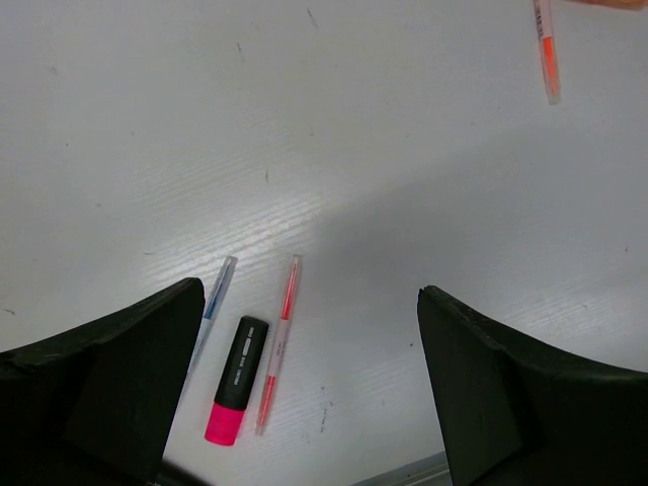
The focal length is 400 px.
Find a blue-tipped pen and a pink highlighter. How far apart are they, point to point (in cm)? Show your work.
Blue-tipped pen: at (213, 304), depth ≈ 32.8 cm
Pink highlighter: at (235, 390), depth ≈ 31.9 cm
Difference in the image plane ≈ 7.1 cm
Depth difference = 32.8 - 31.9 = 0.9 cm
Straight-line distance = sqrt(difference in the image plane^2 + depth difference^2) = sqrt(7.1^2 + 0.9^2) = 7.2 cm
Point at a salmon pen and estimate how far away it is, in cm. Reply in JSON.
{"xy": [278, 344], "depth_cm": 32.8}
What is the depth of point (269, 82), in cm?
32.4
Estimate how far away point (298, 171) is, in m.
0.327
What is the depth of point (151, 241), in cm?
32.8
